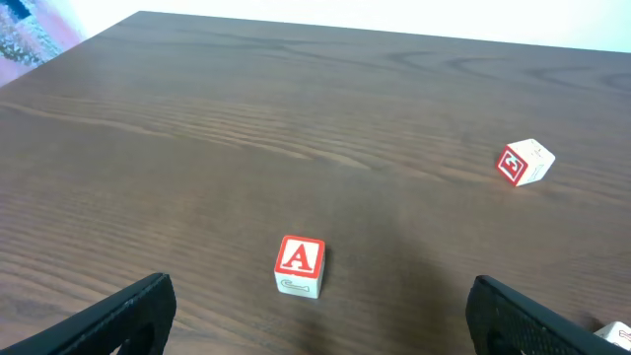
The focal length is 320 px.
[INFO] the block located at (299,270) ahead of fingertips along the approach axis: 9.3 cm
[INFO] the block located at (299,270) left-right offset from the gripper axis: left: 1.2 cm
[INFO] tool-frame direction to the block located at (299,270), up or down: down
